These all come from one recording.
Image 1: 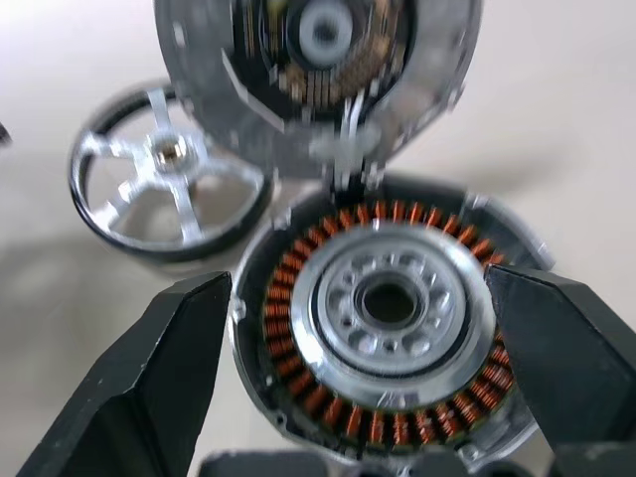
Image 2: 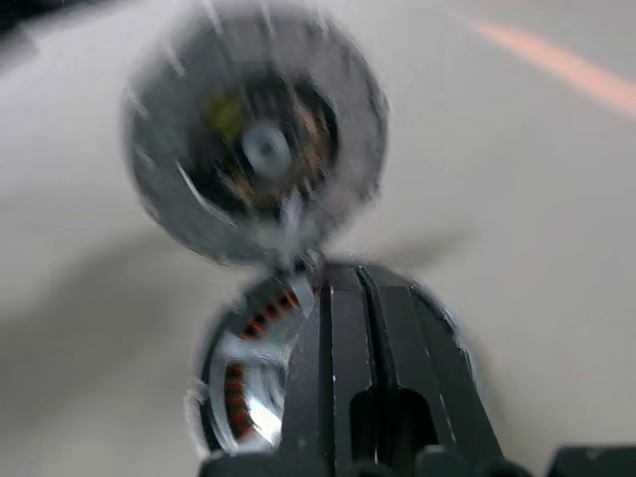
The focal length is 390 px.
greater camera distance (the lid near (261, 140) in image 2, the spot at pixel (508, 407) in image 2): the spot at pixel (508, 407) in image 2
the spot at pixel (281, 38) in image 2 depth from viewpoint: 0.11 m
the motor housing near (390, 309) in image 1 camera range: 0.12 m
